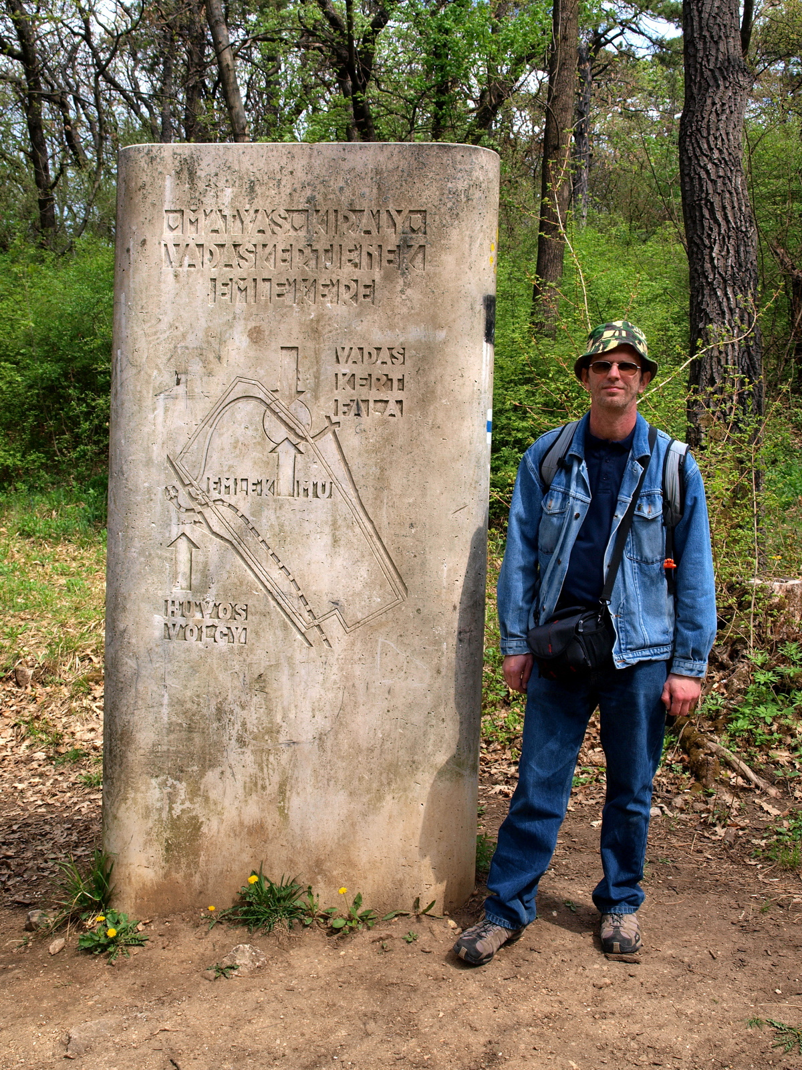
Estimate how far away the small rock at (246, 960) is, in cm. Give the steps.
Endpoints: (220, 963), (265, 963)
Actual size ≈ 15.7 cm
Size in pixels = 265 − 220 = 45 px
Focal length ≈ 860 px
Distance = focal length × actual size ÷ size in pixels = 860 × 15.7 ÷ 45 = 300.0 cm
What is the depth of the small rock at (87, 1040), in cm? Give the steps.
Endpoints: (66, 1050), (118, 1021)
Actual size ≈ 18.3 cm
Size in pixels = √((118 − 66)² + (1050 − 1021)²) = 60 px
Distance = focal length × actual size ÷ size in pixels = 860 × 18.3 ÷ 60 = 262.3 cm
